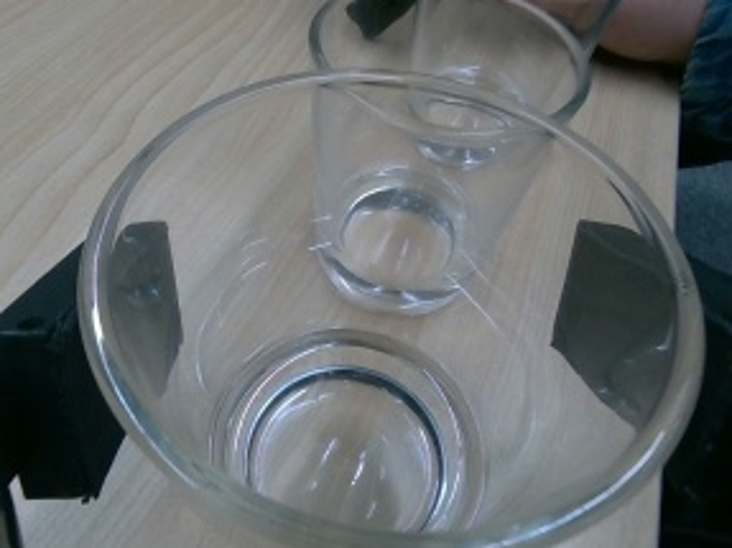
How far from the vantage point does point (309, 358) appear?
6.69 inches

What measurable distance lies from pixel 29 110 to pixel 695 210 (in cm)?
114.6

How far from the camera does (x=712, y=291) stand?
3.18 inches

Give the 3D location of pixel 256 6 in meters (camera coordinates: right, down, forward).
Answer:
(-0.063, -0.152, 0.310)

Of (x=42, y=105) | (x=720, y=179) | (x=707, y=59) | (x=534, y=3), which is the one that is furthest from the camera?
(x=720, y=179)

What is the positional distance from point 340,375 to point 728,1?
243 mm

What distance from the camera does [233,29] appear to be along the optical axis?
11.54 inches

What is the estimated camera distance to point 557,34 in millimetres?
161

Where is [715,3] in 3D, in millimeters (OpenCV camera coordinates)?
(156, -121, 256)

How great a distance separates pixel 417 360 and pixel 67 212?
143 millimetres

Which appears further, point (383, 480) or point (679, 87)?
point (679, 87)

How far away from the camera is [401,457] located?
159 millimetres

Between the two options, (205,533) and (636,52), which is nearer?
(205,533)

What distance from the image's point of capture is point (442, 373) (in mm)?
169

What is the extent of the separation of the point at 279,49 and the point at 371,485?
0.23 meters

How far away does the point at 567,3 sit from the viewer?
0.17 m

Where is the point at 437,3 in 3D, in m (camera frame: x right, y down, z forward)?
(0.022, -0.084, 0.173)

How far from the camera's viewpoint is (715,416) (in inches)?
3.01

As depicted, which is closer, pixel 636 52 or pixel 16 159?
pixel 16 159

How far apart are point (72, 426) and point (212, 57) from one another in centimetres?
24.4

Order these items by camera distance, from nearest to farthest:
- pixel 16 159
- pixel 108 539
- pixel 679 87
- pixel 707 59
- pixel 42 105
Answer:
pixel 108 539, pixel 16 159, pixel 42 105, pixel 707 59, pixel 679 87

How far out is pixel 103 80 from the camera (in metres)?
0.26

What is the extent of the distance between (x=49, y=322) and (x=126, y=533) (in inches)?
3.90
